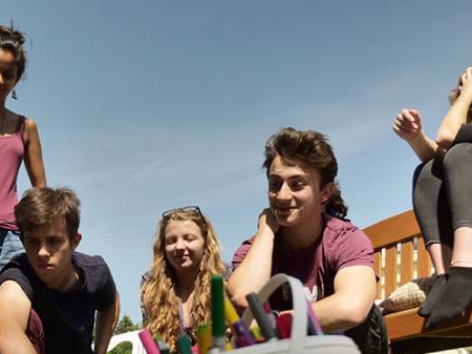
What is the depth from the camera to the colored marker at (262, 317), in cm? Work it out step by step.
Edges: (255, 292), (265, 341)
Actual size parallel to the image plane ≈ 9.7 cm
Size in pixels = √((265 - 255)² + (341 - 292)²) = 50 px
Focal length ≈ 770 px
Distance from the camera = focal length × actual size / size in pixels = 770 × 9.7 / 50 = 149.4 cm
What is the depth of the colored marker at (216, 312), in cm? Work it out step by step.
Edges: (218, 274), (217, 349)
Actual size parallel to the image plane ≈ 14.7 cm
Size in pixels = √((218 - 217)² + (349 - 274)²) = 75 px
Distance from the camera = focal length × actual size / size in pixels = 770 × 14.7 / 75 = 150.9 cm
